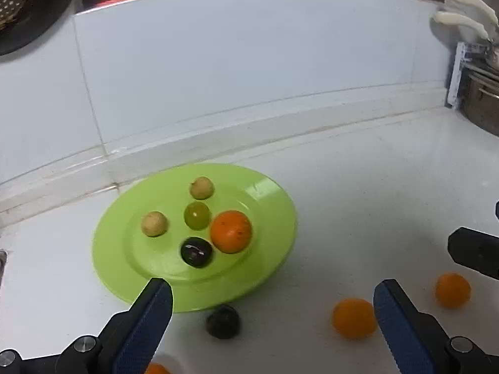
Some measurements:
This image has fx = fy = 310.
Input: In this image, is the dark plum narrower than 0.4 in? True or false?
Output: False
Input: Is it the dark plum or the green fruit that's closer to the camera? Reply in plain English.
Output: The dark plum is closer.
